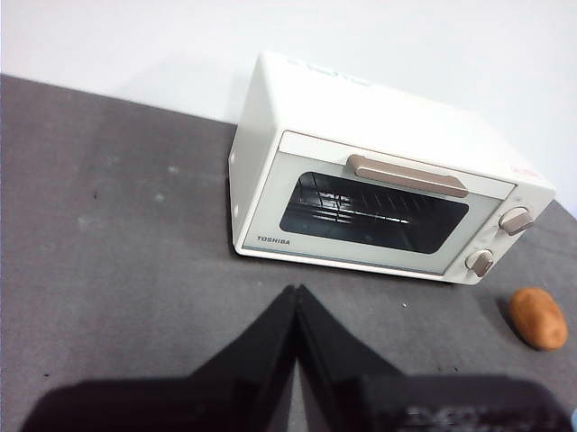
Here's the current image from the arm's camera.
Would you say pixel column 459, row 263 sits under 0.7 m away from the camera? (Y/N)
Y
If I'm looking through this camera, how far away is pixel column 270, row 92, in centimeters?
44.2 cm
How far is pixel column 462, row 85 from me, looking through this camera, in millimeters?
811 mm
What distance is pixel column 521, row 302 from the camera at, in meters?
0.587 m
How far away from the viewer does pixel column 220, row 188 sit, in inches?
24.1 in
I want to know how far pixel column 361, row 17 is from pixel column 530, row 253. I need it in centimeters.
53.8 cm
